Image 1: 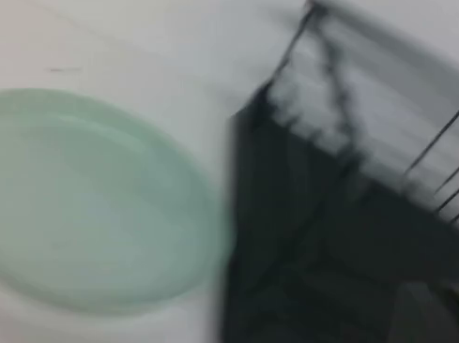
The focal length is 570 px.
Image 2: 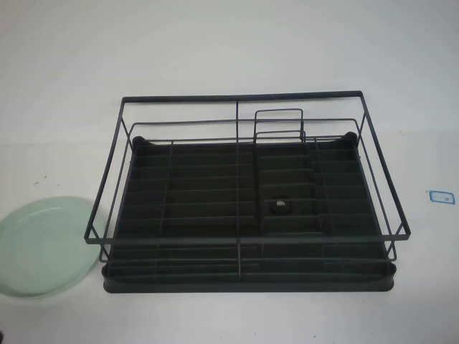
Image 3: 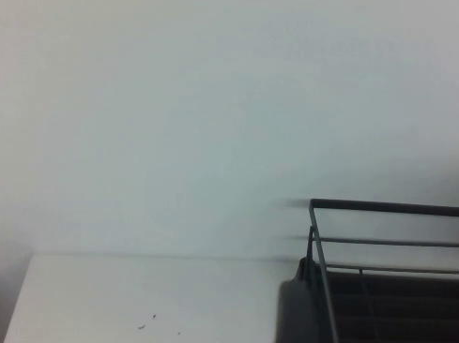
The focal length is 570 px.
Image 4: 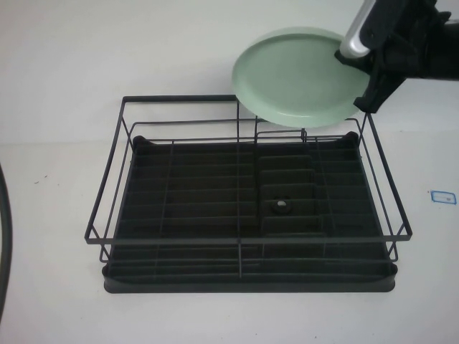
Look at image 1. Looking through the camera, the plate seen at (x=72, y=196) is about 37.4 centimeters away.
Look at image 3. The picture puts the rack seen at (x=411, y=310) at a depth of 64.7 centimeters.
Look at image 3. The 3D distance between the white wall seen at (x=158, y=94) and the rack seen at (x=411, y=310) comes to 37.4 centimeters.
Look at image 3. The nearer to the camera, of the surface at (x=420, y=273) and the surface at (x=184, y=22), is the surface at (x=184, y=22).
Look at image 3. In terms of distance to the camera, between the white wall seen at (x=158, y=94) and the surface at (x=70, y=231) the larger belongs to the surface at (x=70, y=231).
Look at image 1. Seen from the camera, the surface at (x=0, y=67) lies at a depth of 44.4 centimeters.
